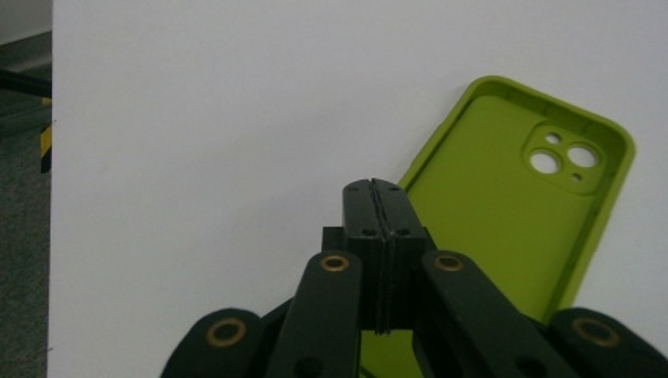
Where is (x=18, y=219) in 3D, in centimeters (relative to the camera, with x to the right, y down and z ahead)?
(-82.4, 8.0, 88.3)

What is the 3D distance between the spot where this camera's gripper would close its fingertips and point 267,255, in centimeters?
5.5

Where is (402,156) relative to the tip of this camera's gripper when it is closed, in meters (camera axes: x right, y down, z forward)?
(0.023, -0.023, 0.053)

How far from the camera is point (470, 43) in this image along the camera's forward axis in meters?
0.203

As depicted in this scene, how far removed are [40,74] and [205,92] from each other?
1.472m

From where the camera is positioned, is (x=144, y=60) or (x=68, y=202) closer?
(x=68, y=202)

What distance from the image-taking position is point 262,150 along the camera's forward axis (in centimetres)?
17.5

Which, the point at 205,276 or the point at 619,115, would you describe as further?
the point at 619,115

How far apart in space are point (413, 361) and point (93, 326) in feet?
0.414

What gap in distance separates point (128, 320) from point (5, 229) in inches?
41.66

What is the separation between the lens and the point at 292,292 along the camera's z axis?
0.455ft

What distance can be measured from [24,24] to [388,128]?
147.6 cm

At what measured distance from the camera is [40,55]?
3.899 ft

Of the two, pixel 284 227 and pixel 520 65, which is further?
pixel 520 65

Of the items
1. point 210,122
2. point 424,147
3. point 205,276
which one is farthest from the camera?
point 210,122

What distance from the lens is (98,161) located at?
17.9cm

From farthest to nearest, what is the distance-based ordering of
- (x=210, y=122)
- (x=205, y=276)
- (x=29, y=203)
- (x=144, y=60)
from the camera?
(x=29, y=203), (x=144, y=60), (x=210, y=122), (x=205, y=276)

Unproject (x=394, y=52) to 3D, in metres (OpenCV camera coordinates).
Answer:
(0.036, -0.081, 0.203)

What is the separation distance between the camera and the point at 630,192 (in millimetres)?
150

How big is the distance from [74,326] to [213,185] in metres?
0.080

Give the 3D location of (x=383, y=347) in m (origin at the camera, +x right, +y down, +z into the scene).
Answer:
(0.017, 0.055, 0.118)

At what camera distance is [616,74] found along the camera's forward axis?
18.3 cm

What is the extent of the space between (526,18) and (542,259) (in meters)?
0.156

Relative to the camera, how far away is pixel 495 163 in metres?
0.162

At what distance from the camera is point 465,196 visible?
15.5 centimetres

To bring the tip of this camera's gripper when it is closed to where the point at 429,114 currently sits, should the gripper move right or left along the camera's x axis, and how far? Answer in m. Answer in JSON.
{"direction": "right", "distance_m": 0.040}

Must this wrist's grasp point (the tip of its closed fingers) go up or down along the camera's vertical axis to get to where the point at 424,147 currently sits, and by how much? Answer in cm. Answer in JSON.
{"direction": "up", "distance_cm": 2.8}
